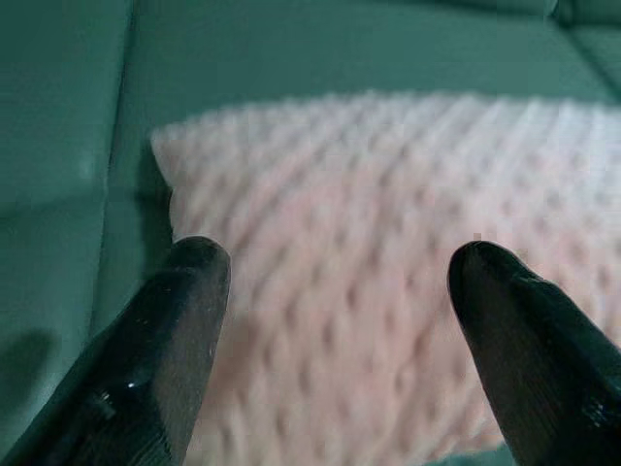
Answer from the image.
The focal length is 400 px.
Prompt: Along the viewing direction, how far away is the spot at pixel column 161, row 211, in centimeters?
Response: 28.6 cm

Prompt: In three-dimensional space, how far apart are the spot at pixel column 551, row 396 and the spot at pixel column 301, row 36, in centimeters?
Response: 41.4 cm

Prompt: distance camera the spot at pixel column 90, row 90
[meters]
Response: 0.330 m

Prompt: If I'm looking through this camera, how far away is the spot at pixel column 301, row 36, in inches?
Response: 15.9 in

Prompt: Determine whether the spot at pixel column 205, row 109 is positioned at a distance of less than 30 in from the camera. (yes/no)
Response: Yes

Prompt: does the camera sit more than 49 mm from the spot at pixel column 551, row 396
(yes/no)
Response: Yes

